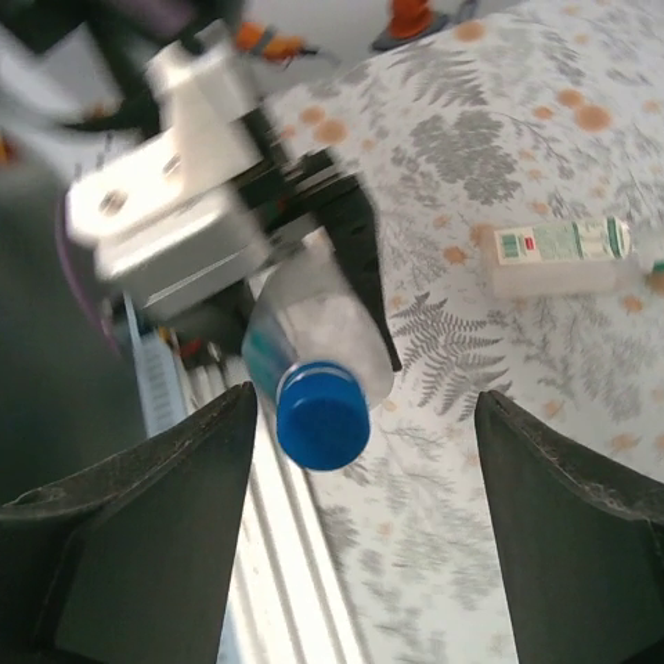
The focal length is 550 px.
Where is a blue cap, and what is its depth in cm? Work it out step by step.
Location: (321, 401)
Edge pixels: (323, 363), (323, 469)
Size in the image = 469 - 363 = 106 px
Actual size ≈ 3.5 cm
Distance = focal length × actual size / size in the image = 550 × 3.5 / 106 = 18.2 cm
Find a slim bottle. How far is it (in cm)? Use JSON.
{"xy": [316, 353], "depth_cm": 19.7}
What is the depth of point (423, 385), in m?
0.503
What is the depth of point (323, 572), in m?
0.443
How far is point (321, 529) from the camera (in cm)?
45.8
